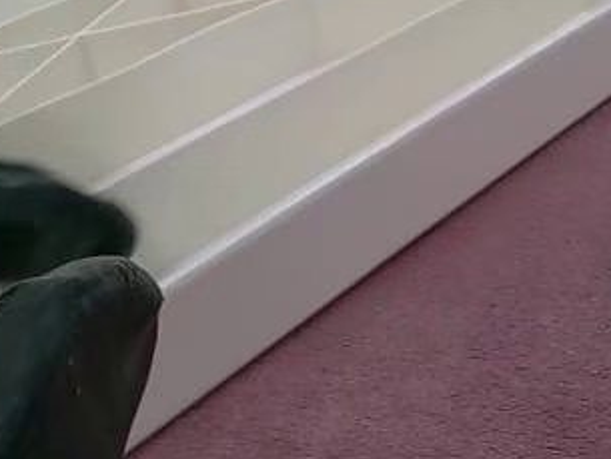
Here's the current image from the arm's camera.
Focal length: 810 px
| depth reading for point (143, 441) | 187 millimetres |
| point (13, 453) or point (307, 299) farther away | point (307, 299) |
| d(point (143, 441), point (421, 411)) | 64 millimetres |
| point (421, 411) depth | 176 millimetres |
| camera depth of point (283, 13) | 339 millimetres |
